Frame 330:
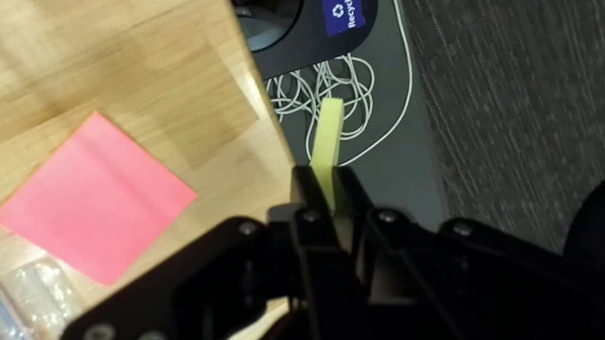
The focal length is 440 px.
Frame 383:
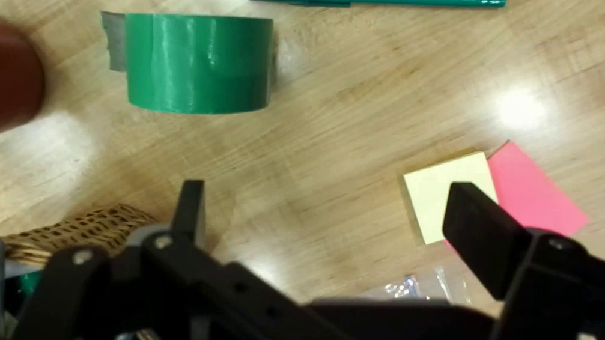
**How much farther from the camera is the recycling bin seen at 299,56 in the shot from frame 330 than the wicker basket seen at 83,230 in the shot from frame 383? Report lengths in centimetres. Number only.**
49

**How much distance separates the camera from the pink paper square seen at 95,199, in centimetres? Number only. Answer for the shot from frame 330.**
24

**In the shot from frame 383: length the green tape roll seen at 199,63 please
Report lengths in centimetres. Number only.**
10

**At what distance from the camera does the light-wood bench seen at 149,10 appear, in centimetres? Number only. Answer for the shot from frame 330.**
22

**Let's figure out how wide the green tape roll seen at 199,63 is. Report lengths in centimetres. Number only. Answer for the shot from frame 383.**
5

